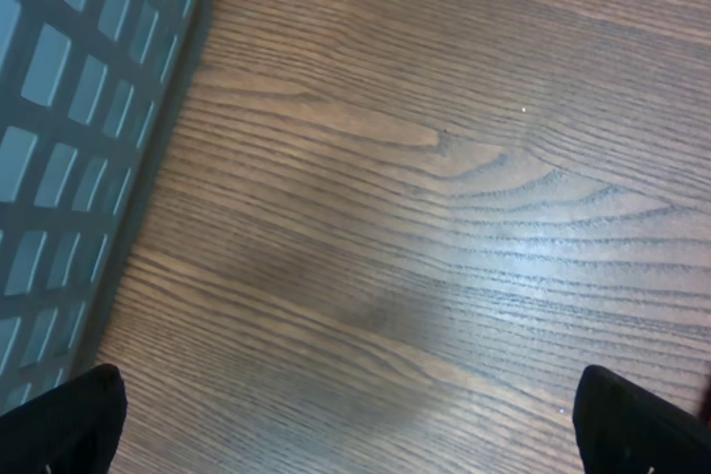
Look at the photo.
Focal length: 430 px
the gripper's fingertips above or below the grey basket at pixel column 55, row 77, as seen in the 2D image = Below.
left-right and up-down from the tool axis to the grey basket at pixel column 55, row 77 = 9.9 cm left, then 5.8 cm up.
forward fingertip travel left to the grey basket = 8.6 cm.
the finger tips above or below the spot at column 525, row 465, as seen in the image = Above.
